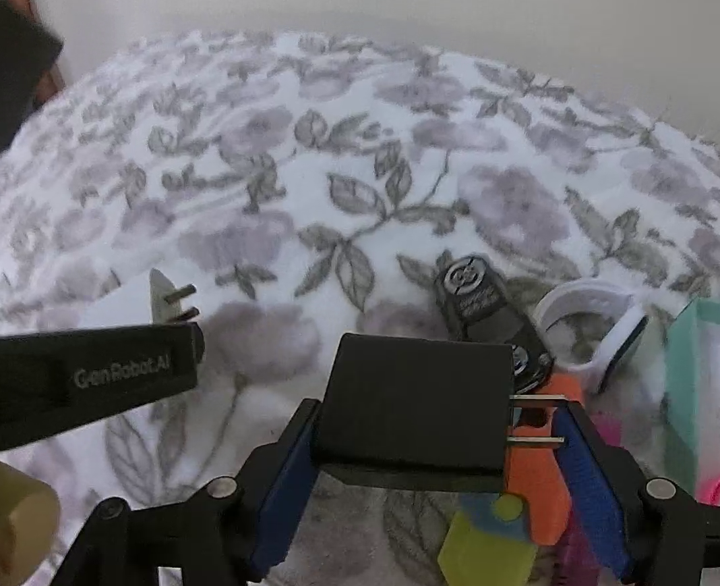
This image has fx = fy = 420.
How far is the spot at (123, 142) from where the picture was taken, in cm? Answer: 33.9cm
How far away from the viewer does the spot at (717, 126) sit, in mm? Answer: 252mm
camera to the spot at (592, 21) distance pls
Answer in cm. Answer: 27.5cm
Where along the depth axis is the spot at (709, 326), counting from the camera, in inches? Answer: 6.1in
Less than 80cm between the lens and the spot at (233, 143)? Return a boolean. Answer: True
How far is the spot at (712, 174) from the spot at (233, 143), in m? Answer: 0.387m
